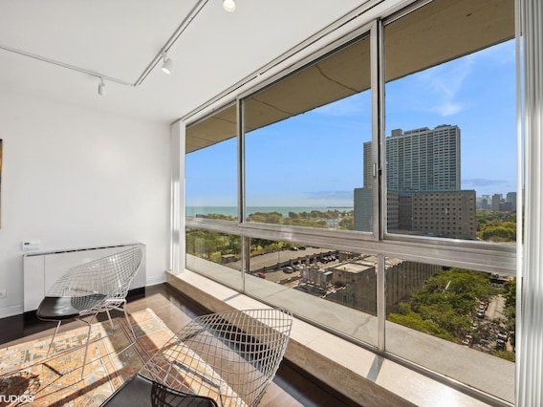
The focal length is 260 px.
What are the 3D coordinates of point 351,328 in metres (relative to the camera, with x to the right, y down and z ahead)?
(0.65, 1.03, 2.18)

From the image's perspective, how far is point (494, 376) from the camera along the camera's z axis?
154 cm

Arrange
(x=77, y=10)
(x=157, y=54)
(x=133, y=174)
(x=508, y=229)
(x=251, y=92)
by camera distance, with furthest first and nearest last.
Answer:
(x=133, y=174) → (x=251, y=92) → (x=157, y=54) → (x=77, y=10) → (x=508, y=229)

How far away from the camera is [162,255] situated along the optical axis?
4.34 meters

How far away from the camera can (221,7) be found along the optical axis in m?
1.84

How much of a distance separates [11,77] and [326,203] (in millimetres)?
3617

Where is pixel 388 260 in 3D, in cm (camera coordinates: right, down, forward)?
(86, 42, 195)

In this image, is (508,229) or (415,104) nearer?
(508,229)

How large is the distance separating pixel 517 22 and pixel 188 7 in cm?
193

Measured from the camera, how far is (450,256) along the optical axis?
1.63 meters

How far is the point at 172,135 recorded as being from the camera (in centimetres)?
439

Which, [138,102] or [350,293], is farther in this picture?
[138,102]

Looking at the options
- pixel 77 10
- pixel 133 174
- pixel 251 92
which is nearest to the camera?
pixel 77 10

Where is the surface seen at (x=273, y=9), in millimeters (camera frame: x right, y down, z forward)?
(13, -1394, 1871)

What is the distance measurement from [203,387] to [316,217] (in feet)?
5.30

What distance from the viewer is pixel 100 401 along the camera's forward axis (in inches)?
68.7

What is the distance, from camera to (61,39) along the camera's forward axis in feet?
6.89

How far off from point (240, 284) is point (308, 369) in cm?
141

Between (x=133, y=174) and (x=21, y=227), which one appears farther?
(x=133, y=174)

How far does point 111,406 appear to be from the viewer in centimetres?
119

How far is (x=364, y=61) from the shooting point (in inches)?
83.1

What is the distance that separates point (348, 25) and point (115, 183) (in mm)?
3641

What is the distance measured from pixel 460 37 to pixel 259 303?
2.84 m
